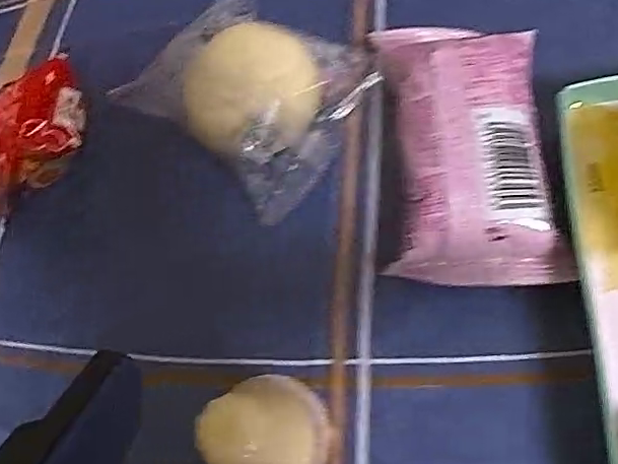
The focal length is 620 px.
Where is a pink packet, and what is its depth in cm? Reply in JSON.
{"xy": [479, 224], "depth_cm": 20.2}
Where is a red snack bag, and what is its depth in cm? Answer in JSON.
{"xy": [33, 123], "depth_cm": 25.2}
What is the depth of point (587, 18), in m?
0.267
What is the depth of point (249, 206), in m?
0.256
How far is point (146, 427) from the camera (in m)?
0.220
